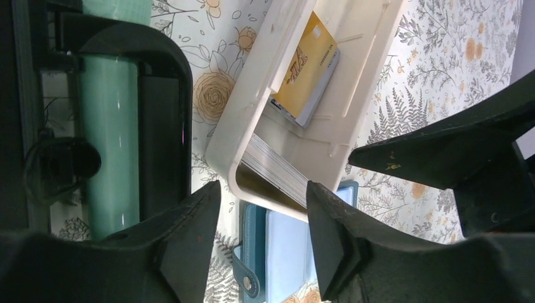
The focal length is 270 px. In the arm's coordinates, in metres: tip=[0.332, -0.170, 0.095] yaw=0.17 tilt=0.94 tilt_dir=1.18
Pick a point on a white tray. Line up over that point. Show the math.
White tray: at (361, 21)
Going straight down, the gripper lands at: (216, 171)
Gap right in the image ≈ 0.152 m
Gap up in the image ≈ 0.133 m
Image right, in the arm's axes = (cos(yaw), sin(yaw)) = (cos(0.17), sin(0.17)) = (0.986, 0.169)
Image up, in the arm's axes = (-sin(yaw), cos(yaw)) = (-0.169, 0.986)
Move = gap right × image right + gap up × image up = 0.152 × (0.986, 0.169) + 0.133 × (-0.169, 0.986) = (0.127, 0.157) m
New position = tip + move = (0.332, -0.170) + (0.127, 0.157) = (0.459, -0.013) m
Distance to move = √(0.127² + 0.157²) = 0.202 m
Lined up already (within 0.02 m)? 0.202 ≥ 0.02, so no
